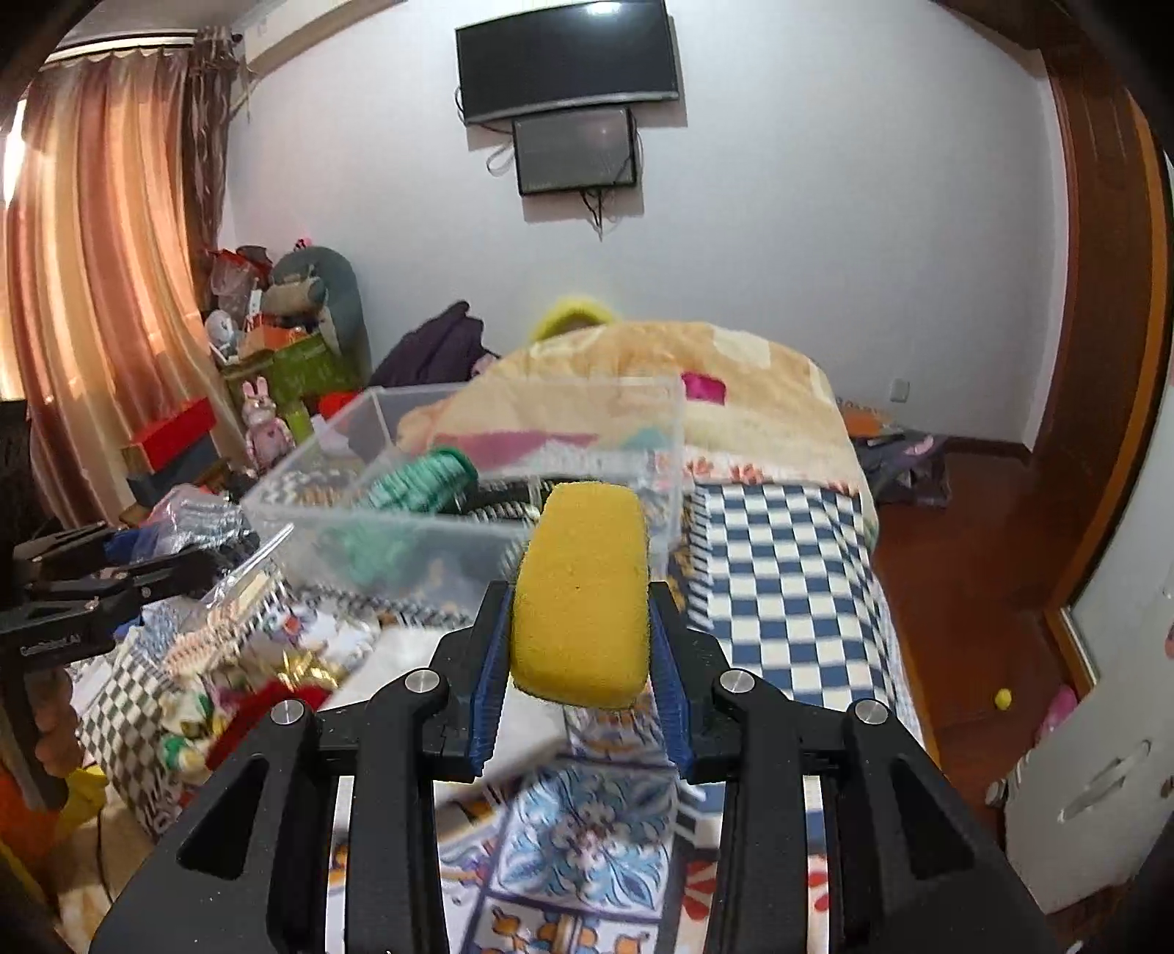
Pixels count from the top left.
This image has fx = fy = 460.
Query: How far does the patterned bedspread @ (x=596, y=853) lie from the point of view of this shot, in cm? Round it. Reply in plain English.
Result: From the lens, the patterned bedspread @ (x=596, y=853) is about 13 centimeters away.
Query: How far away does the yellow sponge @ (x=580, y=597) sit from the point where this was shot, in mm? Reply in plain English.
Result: The range from the camera to the yellow sponge @ (x=580, y=597) is 107 millimeters.
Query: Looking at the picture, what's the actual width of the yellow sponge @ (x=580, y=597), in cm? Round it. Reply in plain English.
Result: Side to side, the width of the yellow sponge @ (x=580, y=597) is about 3 centimeters.
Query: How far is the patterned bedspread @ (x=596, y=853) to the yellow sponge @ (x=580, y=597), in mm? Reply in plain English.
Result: The actual distance between the patterned bedspread @ (x=596, y=853) and the yellow sponge @ (x=580, y=597) is close to 119 millimeters.
